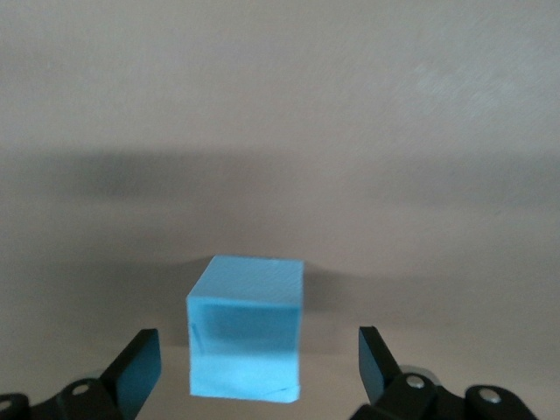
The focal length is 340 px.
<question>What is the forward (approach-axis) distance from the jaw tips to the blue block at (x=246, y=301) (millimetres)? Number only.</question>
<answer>6</answer>
